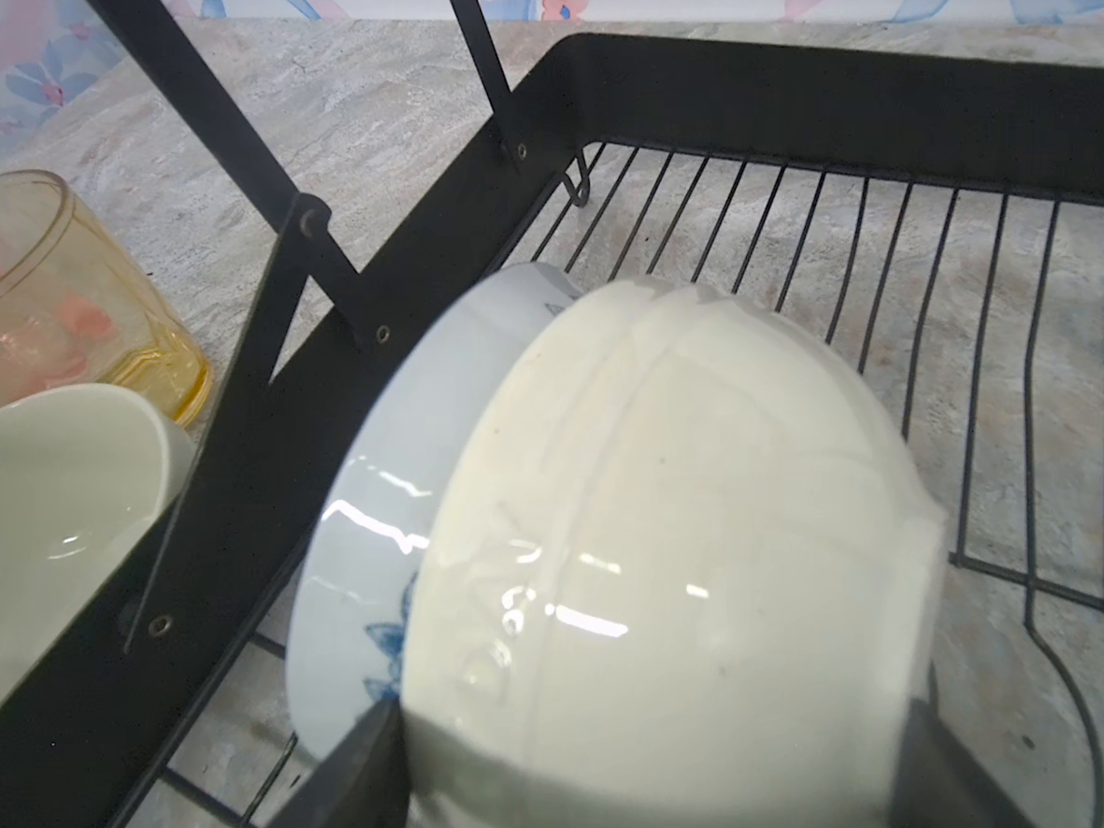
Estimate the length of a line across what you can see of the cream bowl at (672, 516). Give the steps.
True size ~ 7.1 cm
Opposite edges: (429, 538), (923, 694)
Apparent size = sqrt((923 - 429)**2 + (694 - 538)**2) = 518 px
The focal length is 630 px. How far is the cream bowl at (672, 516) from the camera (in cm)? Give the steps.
Distance = focal length * true size / apparent size = 630 * 7.1 / 518 = 8.6 cm
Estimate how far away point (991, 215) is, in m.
0.269
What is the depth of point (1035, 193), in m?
0.241
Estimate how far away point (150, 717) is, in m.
0.167
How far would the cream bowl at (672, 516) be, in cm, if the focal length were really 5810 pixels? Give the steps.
Distance = focal length * true size / apparent size = 5810 * 7.1 / 518 = 79.6 cm
